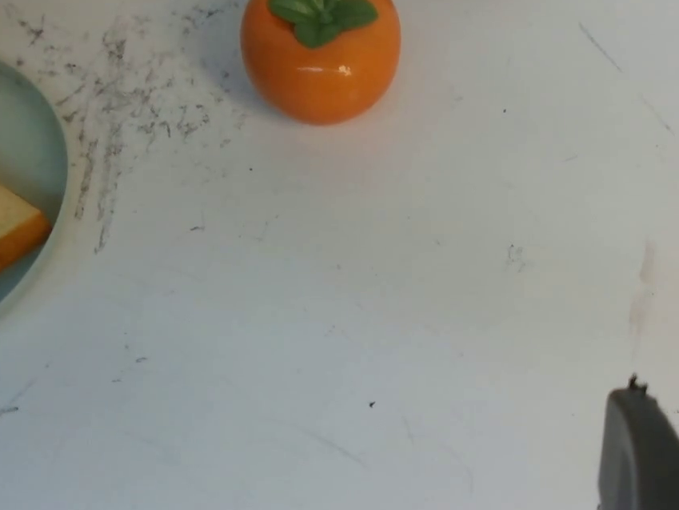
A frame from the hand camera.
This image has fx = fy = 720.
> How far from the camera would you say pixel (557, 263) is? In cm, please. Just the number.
36.8
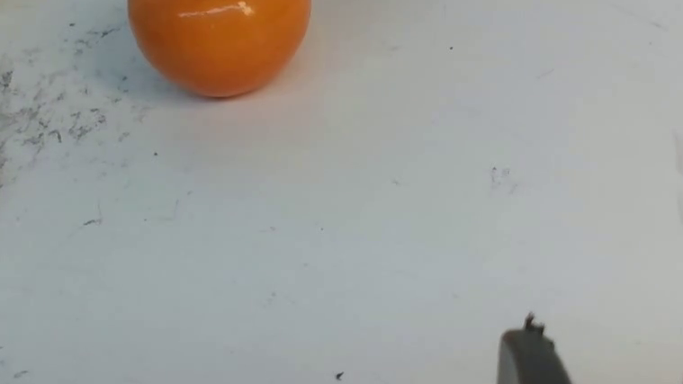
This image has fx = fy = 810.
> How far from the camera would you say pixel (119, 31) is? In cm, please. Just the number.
43.6
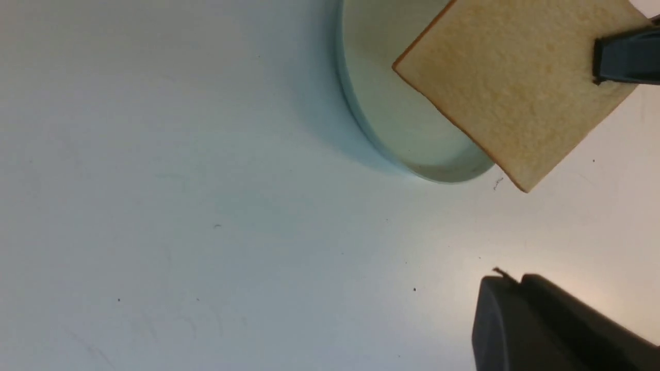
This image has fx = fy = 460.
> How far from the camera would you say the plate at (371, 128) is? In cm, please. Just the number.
29.2
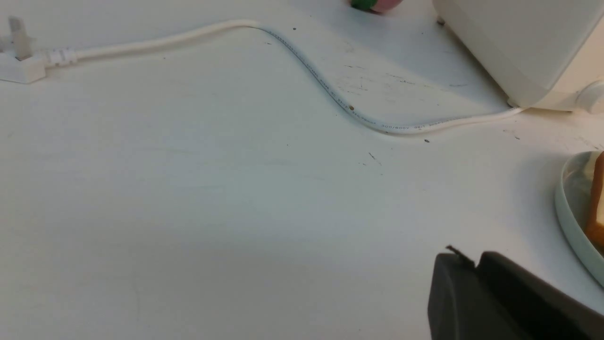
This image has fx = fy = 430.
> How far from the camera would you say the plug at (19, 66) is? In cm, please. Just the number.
25.4
